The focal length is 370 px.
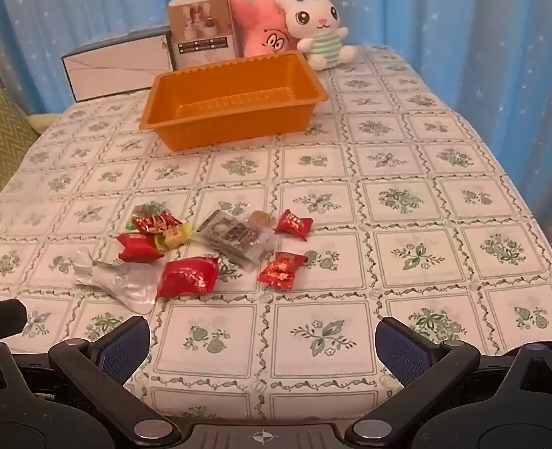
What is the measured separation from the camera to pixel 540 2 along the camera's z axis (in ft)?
2.21

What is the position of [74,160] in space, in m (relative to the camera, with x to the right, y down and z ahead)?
(-0.354, -0.114, 0.584)

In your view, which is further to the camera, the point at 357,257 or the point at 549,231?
the point at 549,231

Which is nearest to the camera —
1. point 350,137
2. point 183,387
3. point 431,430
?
point 431,430

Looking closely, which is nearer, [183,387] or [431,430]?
[431,430]

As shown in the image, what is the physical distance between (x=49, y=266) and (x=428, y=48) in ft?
3.34

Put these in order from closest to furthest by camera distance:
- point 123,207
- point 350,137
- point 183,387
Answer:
point 183,387 → point 123,207 → point 350,137

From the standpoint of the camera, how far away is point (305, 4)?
680mm

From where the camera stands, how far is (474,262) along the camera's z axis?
34.5cm

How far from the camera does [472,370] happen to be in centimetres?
7.4

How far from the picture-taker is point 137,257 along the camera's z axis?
37.3 centimetres

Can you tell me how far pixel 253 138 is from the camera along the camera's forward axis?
0.56 m

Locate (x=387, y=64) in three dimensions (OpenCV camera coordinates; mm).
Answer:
(252, -359, 761)

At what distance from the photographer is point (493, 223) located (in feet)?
1.25

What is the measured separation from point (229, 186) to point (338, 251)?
17.6 centimetres

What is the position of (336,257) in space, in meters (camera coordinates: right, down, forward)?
(0.061, 0.033, 0.373)

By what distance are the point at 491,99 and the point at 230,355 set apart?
99.6cm

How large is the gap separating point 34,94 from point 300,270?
1585 mm

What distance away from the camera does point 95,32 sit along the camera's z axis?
107.5cm

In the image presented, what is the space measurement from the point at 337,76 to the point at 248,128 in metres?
0.30

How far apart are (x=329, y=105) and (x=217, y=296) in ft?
1.36

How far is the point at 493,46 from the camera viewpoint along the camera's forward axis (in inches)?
31.24
